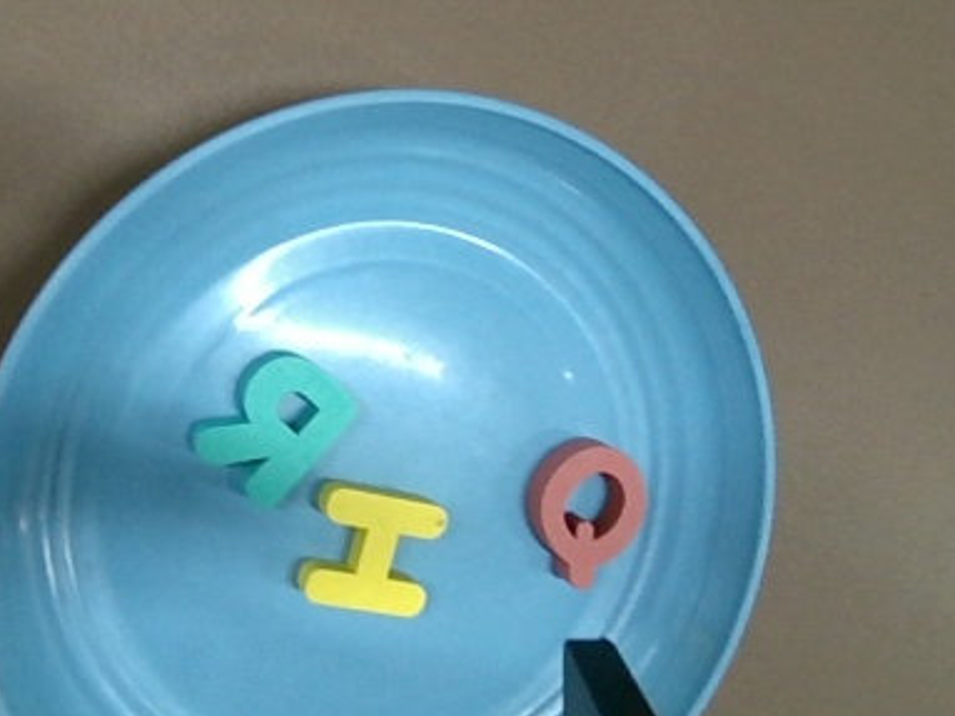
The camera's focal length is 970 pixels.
Input: how far do the fingers have to go forward to get to the blue plate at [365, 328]
I need it in meters.
Output: 0.08 m.
Input: Which way and how far, horizontally and vertically, to line the fingers up with the blue plate? I need it in meters.
Output: 0.02 m right, 0.05 m up.
